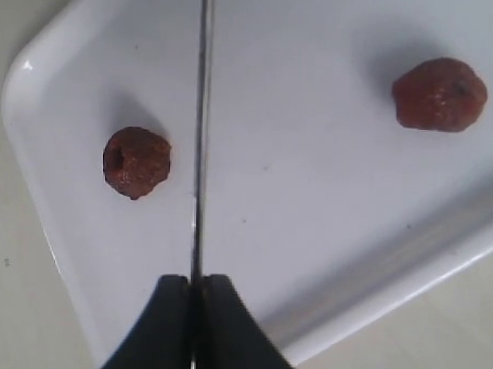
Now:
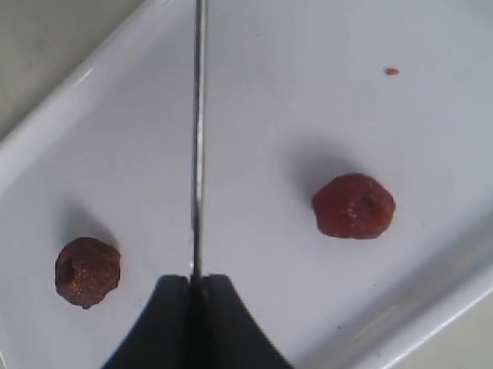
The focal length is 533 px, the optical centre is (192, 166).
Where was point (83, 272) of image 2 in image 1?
[133, 160]
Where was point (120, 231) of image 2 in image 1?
[171, 121]
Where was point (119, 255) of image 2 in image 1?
[170, 147]
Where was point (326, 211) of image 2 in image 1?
[408, 100]
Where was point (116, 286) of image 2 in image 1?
[166, 177]
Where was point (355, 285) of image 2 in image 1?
[432, 182]
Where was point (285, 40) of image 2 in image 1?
out of view
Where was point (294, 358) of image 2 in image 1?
[355, 256]
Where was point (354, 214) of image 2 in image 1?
[443, 101]
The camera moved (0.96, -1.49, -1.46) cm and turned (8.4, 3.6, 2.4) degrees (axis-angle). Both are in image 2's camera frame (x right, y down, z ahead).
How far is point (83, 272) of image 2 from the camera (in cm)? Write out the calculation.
Same point in image 1: (133, 160)
Lens distortion: small
Corrected for the turn = (133, 160) rotated by (-8.4, -3.6, -2.4) degrees = (99, 242)
Shift in y = 242 - 272 = -30 px
Pixels from centre = 242 - 166 = 76 px
Depth = (focal length * move down - pixels from centre * move ahead) / shift = (533 * (-1.49) - 76 * (-1.46)) / (-30) = (-794.17 - (-110.96)) / (-30) = -683.21 / (-30) = 22.8 cm
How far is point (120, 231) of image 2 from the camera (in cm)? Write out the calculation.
Same point in image 1: (171, 121)
Lens distortion: small
Corrected for the turn = (171, 121) rotated by (-8.4, -3.6, -2.4) degrees = (137, 201)
Shift in y = 201 - 231 = -30 px
Pixels from centre = 201 - 166 = 35 px
Depth = (focal length * move down - pixels from centre * move ahead) / shift = (533 * (-1.49) - 35 * (-1.46)) / (-30) = (-794.17 - (-51.1)) / (-30) = -743.07 / (-30) = 24.8 cm
